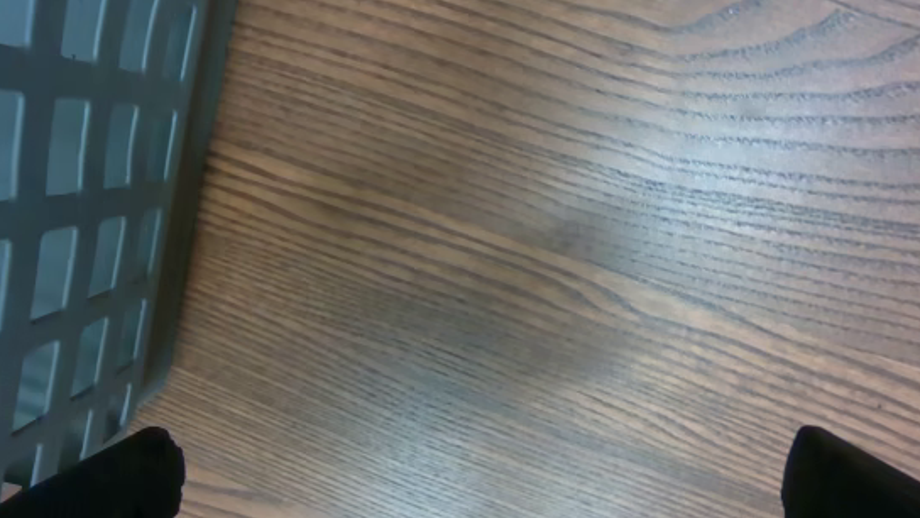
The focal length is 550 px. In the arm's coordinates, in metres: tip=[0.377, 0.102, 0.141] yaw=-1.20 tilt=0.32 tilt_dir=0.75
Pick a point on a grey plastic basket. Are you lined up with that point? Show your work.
Grey plastic basket: pixel (65, 36)
Going straight down, the gripper lands at: (511, 291)
Error right in the picture ~ -0.109 m
Error up in the picture ~ 0.083 m
Picture right, in the arm's axes = (cos(yaw), sin(yaw)) = (cos(-1.20), sin(-1.20)) = (0.362, -0.932)
Picture up, in the arm's axes = (-sin(yaw), cos(yaw)) = (0.932, 0.362)
Move = error right * picture right + error up * picture up = -0.109 * (0.362, -0.932) + 0.083 * (0.932, 0.362) = (0.038, 0.132) m
Target = tip + move = (0.377, 0.102) + (0.038, 0.132) = (0.415, 0.234) m
Distance to move = sqrt(0.038**2 + 0.132**2) = 0.137 m
Lined up (within 0.02 m)? 0.137 >= 0.02, so no
